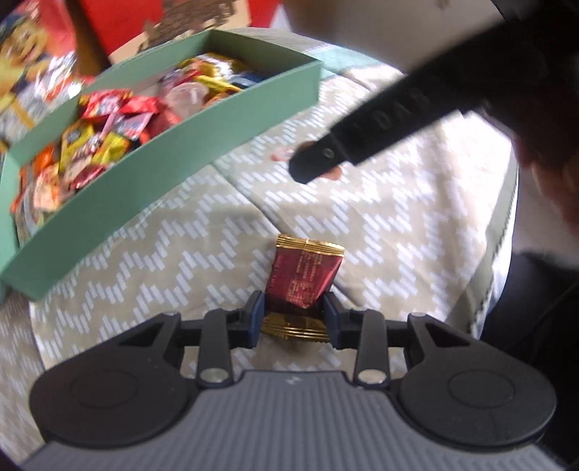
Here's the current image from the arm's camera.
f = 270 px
<question>Point (154, 282): less than 11 centimetres from camera? Answer yes or no.</question>
<answer>No.</answer>
<question>Compute the norm of the vector from point (142, 52) to point (129, 52). Measure in centimeters. No need to be exact.</question>
<answer>Approx. 3 centimetres.</answer>
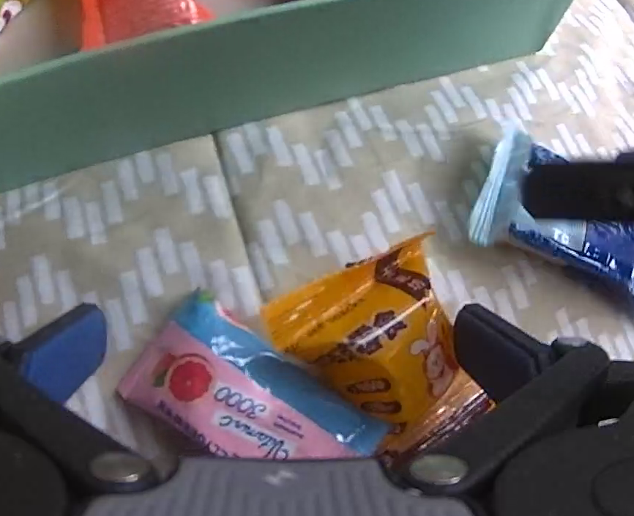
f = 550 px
<question>Point (442, 231): less than 40 centimetres from camera? Answer yes or no.</question>
<answer>Yes.</answer>
<question>Compute the norm of the vector from point (30, 93) to point (386, 432). Measure in centimeters. No need to be exact.</question>
<answer>Approx. 13 centimetres.</answer>
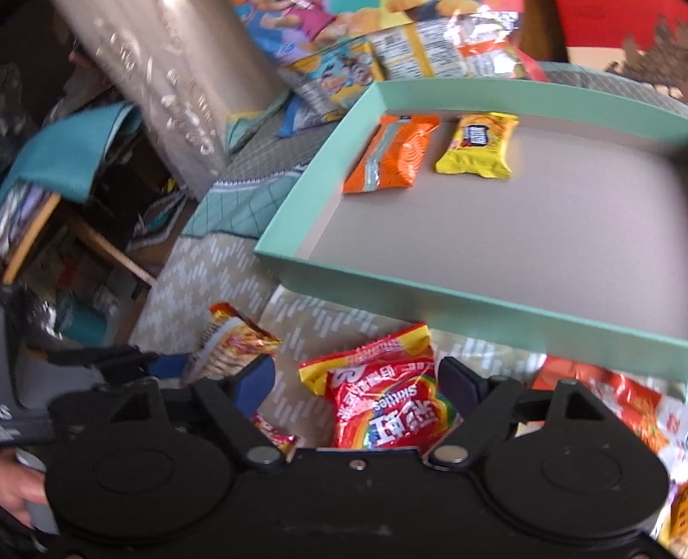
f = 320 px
<question>Point (336, 268): less than 30 centimetres from camera? Answer yes or no.</question>
<answer>Yes.</answer>
<question>Compute the norm of the vector from point (261, 203) to point (154, 265). Measure in centimeters. No need to be exact.</question>
<answer>Approx. 60 centimetres.</answer>
